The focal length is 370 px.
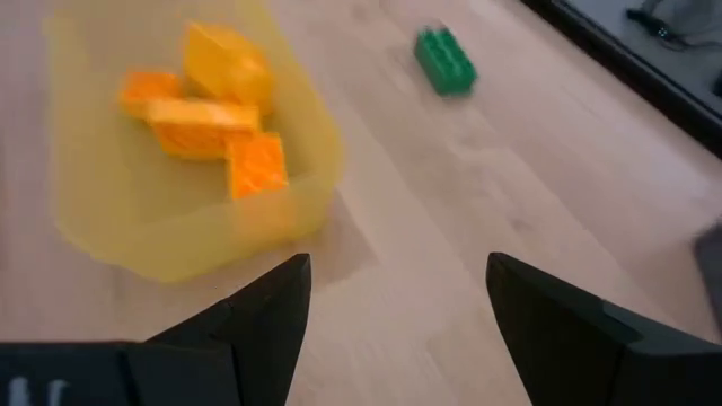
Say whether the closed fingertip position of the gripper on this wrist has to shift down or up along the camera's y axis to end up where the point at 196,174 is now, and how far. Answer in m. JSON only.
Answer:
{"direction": "up", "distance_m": 0.039}

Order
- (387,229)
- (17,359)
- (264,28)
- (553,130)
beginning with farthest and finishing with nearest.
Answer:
(553,130)
(264,28)
(387,229)
(17,359)

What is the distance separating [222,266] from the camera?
0.203m

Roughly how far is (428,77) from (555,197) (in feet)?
0.472

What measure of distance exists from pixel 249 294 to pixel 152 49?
0.304m

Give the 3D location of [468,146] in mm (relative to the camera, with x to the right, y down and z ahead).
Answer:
(80, -44, 272)

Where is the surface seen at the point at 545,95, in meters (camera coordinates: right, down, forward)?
(0.159, -0.096, 0.314)

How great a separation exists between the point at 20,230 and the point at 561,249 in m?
0.318

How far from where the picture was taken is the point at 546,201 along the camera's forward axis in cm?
25.0

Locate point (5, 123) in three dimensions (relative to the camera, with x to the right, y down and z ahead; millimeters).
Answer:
(-237, -54, 239)

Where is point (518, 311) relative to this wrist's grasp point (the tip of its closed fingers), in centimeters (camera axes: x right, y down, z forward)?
(2.7, 0.7, -2.2)

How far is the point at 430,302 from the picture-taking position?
0.202m

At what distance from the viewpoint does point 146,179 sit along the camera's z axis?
0.743 feet

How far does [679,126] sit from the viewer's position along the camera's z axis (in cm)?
30.5

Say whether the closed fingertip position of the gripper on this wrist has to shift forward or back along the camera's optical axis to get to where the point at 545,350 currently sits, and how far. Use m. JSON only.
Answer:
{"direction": "back", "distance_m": 0.033}

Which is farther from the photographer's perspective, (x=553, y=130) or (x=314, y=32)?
(x=314, y=32)

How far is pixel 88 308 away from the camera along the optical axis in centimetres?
18.2

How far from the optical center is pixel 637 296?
0.217 m

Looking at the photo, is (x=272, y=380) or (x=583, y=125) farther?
(x=583, y=125)

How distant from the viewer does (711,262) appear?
0.732 ft

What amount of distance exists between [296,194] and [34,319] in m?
0.144

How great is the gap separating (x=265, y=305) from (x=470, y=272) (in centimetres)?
16.7

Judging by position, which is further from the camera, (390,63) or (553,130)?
(390,63)

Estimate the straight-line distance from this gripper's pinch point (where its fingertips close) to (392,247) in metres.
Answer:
0.111

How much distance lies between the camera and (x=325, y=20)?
344 mm

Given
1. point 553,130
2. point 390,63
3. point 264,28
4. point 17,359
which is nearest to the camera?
point 17,359
